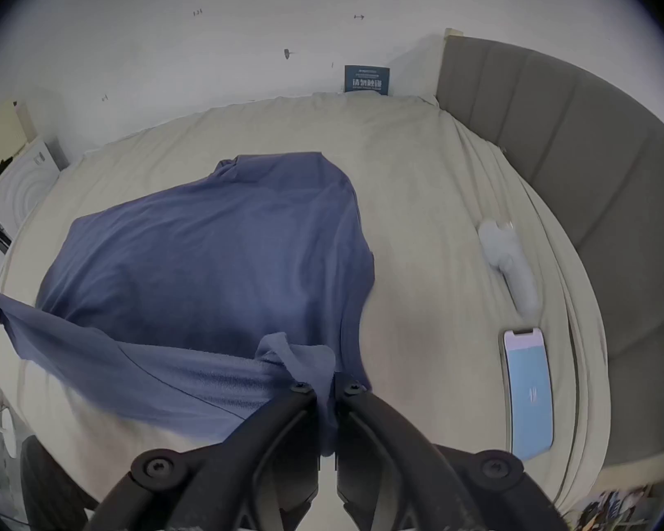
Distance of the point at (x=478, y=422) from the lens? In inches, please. around 6.3in
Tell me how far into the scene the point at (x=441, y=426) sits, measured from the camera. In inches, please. around 6.4in
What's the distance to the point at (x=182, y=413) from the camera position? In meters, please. around 0.145m
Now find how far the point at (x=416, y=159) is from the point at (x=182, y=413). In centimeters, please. around 48.8cm
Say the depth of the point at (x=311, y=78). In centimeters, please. around 73.7cm
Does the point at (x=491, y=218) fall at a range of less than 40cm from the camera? yes
